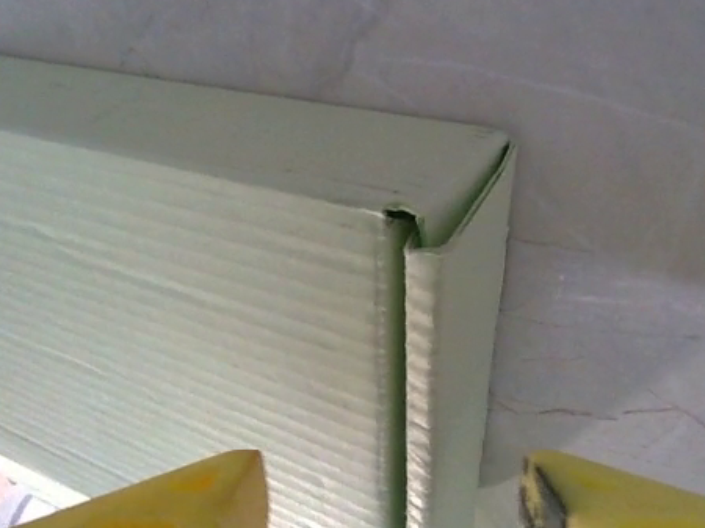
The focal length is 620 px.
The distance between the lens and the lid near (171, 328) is 107mm.
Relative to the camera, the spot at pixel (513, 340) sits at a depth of 126mm.
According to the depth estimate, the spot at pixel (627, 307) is 109mm from the camera.
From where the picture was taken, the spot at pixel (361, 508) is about 103mm away.
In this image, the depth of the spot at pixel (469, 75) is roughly 102mm.
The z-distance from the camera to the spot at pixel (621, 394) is 119mm.
